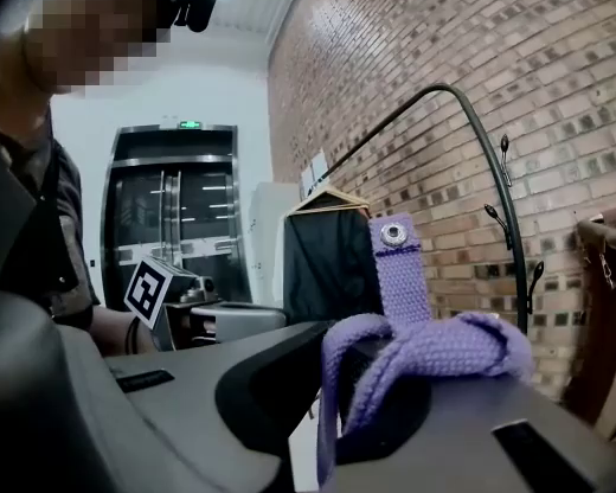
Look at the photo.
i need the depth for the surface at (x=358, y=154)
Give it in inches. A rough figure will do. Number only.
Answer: 38
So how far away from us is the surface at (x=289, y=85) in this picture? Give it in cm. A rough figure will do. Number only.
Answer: 182
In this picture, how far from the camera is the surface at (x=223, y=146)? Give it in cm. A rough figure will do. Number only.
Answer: 251
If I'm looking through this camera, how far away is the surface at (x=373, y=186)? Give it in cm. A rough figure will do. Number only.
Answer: 89
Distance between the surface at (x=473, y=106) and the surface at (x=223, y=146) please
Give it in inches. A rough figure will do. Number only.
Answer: 122
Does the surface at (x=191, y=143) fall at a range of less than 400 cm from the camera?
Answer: yes
